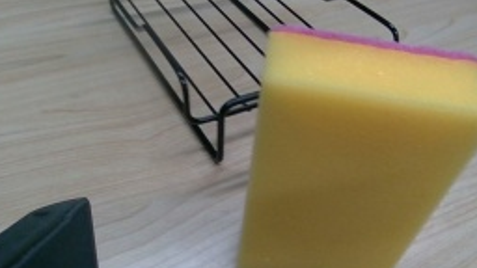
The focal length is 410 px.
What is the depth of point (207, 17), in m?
0.344
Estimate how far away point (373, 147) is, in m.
0.126
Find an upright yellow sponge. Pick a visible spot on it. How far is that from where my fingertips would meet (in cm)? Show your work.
Where the fingertips would meet: at (284, 216), depth ≈ 11.4 cm
Upright yellow sponge: at (362, 157), depth ≈ 12.9 cm
Forward = object depth - fingertip depth = 12.9 - 11.4 = 1.5 cm
Right of the fingertips ≈ 2.6 cm
Down from the fingertips ≈ -1.8 cm
Straight-line distance = √(forward² + right² + down²) = √(1.5² + 2.6² + (-1.8)²) = 3.5 cm
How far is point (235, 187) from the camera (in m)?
0.228
